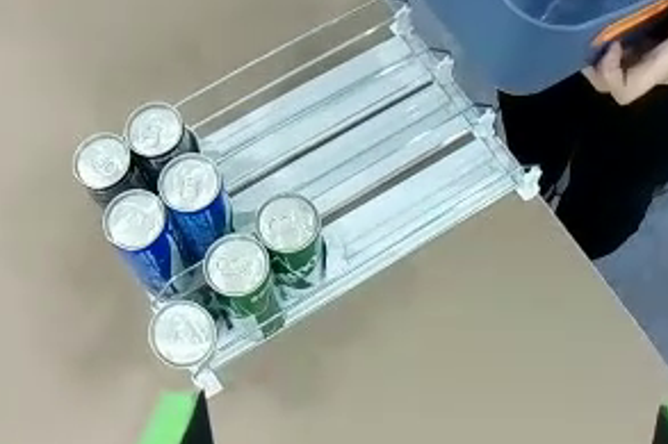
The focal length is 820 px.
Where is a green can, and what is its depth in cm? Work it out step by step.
Pixel: (290, 226)
Edges: (263, 241), (322, 241)
Span in the image = 322 - 263 = 59 px
Actual span ≈ 4.7 cm
Depth = focal length × actual span / span in the image = 820 × 4.7 / 59 = 65.3 cm
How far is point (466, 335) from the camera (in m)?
0.753
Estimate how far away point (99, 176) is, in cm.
66.0
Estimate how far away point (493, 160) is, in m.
0.821
